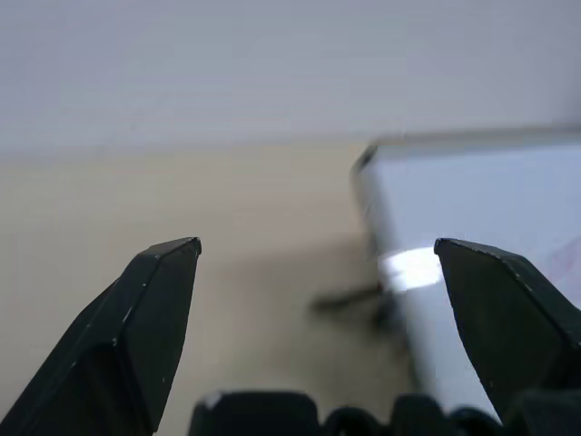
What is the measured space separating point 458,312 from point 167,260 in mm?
72

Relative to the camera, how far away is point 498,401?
7.2 cm

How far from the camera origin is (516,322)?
0.069 metres

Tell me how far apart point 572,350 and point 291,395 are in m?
0.047

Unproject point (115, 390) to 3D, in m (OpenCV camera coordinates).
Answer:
(-0.030, 0.030, 0.061)

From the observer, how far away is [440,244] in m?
0.104

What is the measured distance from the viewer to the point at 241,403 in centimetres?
5.5

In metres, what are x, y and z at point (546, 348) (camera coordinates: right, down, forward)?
(0.045, 0.023, 0.062)

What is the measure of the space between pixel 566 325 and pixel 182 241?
86 mm

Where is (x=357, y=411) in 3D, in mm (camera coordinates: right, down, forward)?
(12, 34, 62)

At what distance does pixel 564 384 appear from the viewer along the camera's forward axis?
0.197 ft

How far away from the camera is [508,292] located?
72mm

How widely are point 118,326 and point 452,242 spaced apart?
0.083 m

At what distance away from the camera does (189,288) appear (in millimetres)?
93

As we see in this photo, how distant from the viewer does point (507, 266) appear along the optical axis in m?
0.074

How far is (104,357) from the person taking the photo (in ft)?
0.191
